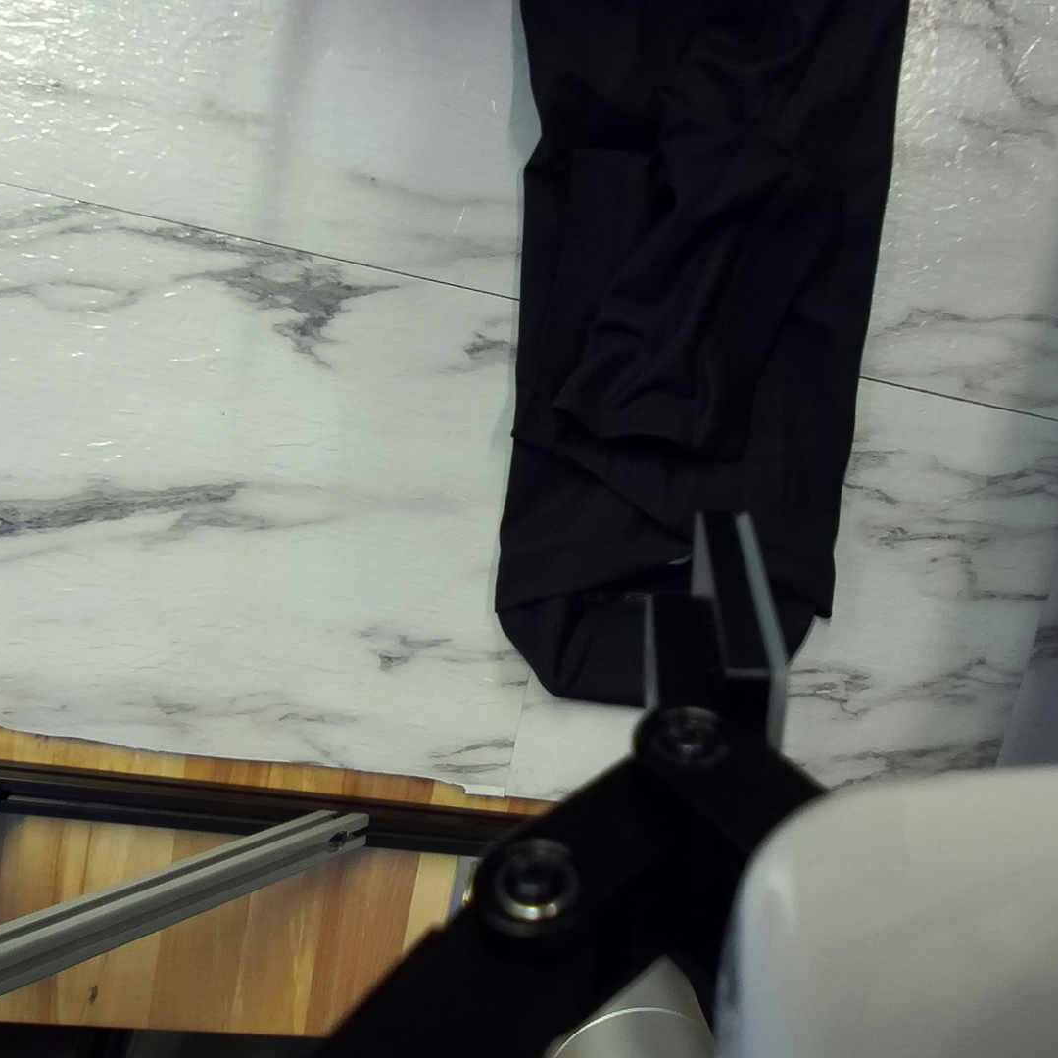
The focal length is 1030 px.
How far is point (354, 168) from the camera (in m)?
0.505
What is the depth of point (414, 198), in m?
0.513
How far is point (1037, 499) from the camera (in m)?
0.617
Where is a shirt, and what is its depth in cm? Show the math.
Position in the image: (707, 355)
Opposite edges: (518, 341), (861, 356)
Apparent size = √((861 - 518)² + (356 - 341)²) = 343 px
Physical size ≈ 19.0 cm
Distance = focal length · physical size / apparent size = 1030 · 19.0 / 343 = 57.1 cm
